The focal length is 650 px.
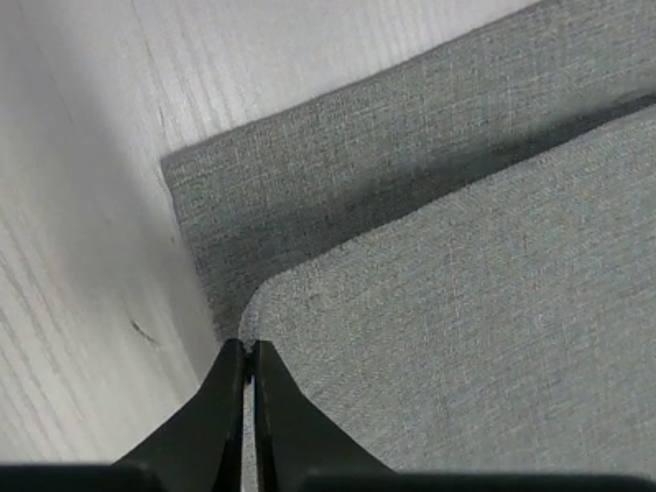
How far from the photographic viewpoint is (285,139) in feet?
0.578

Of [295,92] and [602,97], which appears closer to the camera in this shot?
[295,92]

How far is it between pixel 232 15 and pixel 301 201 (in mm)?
52

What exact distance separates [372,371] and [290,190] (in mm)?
62

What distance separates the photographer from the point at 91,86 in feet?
0.507

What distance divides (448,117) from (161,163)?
83mm

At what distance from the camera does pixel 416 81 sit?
18.5 cm

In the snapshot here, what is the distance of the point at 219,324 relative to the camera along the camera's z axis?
184 millimetres

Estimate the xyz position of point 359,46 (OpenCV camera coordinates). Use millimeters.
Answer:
(8, -53, 176)

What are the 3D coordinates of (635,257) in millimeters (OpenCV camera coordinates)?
(101, 4, 223)

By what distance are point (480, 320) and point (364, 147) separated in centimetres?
6.7

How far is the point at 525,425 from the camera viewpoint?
0.225 meters

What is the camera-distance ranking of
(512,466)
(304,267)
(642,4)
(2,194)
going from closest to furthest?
(2,194)
(304,267)
(642,4)
(512,466)

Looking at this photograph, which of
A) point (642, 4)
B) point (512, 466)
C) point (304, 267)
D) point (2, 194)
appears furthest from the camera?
point (512, 466)

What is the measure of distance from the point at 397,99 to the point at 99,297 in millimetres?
99

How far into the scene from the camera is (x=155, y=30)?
6.16 inches

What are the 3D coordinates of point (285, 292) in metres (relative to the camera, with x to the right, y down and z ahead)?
(-0.012, 0.013, 0.183)

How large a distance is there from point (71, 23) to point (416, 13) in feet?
0.294

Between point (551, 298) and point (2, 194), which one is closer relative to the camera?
point (2, 194)

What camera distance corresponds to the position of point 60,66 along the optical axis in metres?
0.151

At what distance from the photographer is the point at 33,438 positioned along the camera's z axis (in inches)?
6.88

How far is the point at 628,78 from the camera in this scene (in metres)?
0.209

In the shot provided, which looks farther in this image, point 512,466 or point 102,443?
point 512,466
